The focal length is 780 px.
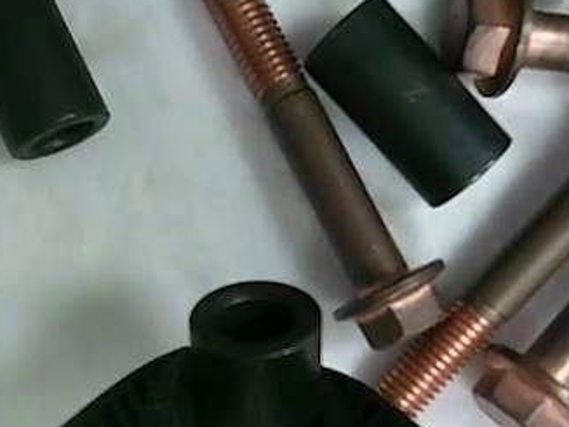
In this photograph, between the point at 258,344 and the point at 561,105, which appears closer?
the point at 258,344

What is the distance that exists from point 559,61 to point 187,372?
89 mm

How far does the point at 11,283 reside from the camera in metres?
0.148

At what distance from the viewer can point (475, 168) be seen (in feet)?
0.464

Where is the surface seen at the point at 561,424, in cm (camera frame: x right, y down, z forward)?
(4.9, 3.7, 13.8)

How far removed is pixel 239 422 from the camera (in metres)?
0.115

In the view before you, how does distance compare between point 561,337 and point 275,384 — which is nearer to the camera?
point 275,384

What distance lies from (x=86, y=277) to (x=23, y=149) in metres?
0.026

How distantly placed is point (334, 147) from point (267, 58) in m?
0.021

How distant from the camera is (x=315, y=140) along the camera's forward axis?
0.147 m

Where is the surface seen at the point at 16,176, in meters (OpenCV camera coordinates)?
(-0.051, -0.007, 0.151)

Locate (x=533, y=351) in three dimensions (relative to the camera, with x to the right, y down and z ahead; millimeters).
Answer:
(46, 25, 144)

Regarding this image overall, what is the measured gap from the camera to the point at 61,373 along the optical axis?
0.485 ft

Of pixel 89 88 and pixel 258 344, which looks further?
pixel 89 88

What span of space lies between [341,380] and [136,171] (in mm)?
56

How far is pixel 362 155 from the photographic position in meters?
0.155

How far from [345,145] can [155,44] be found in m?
0.042

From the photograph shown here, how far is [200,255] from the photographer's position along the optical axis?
0.501 ft

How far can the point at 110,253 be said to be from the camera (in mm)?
151

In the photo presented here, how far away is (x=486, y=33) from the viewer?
14.3cm

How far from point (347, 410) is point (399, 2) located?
83 millimetres
